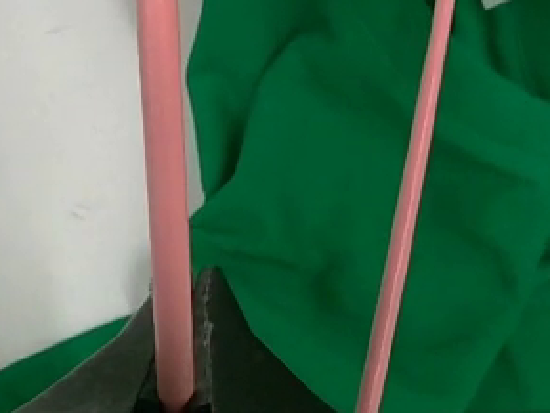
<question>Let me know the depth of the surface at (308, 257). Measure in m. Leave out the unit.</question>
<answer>0.264</answer>
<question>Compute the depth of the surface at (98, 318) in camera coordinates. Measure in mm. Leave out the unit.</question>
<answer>281</answer>
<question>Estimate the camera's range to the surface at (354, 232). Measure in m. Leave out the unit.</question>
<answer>0.266</answer>
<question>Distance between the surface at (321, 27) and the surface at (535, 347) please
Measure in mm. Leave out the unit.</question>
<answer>136</answer>
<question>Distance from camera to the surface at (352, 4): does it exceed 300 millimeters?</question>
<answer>no</answer>
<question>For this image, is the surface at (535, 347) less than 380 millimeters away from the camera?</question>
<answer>yes</answer>
